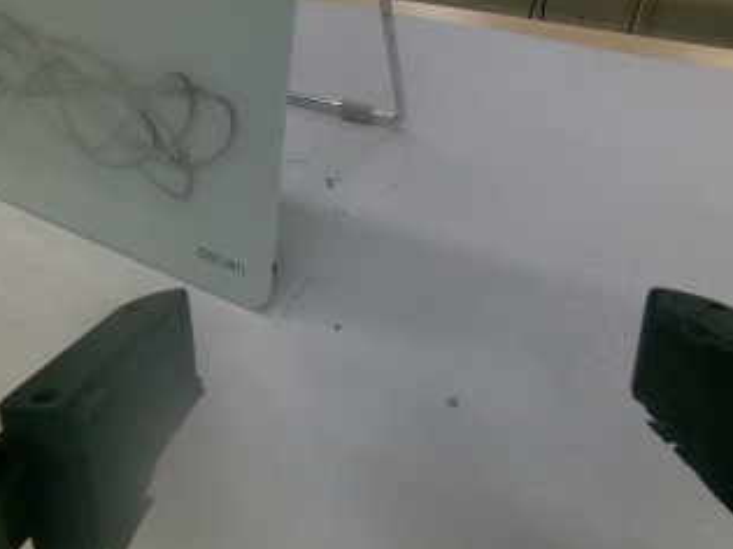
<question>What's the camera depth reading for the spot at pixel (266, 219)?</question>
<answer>0.16 m</answer>
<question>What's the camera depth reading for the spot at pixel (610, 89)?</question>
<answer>0.30 m</answer>
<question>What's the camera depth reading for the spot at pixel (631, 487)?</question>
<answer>0.13 m</answer>
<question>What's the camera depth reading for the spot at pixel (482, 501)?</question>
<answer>0.13 m</answer>
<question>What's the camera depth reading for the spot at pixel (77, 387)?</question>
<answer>0.06 m</answer>
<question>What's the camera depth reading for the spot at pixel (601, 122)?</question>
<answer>0.27 m</answer>
